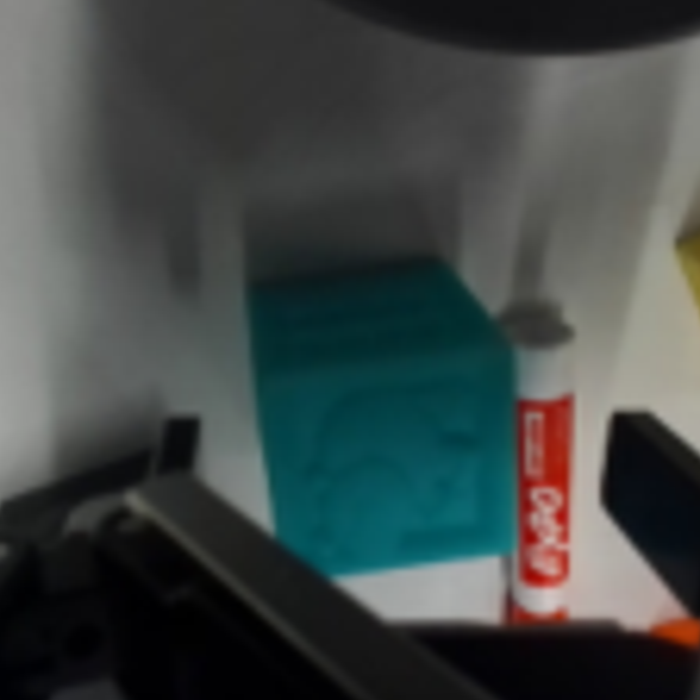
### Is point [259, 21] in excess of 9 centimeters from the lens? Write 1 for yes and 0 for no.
1

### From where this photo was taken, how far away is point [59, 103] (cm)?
roughly 17.5 centimeters

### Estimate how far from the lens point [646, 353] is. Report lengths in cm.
roughly 23.3 centimeters

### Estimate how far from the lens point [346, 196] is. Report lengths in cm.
roughly 19.8 centimeters

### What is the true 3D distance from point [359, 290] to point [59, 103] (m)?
roughly 0.088 meters

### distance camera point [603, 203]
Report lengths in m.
roughly 0.211 meters

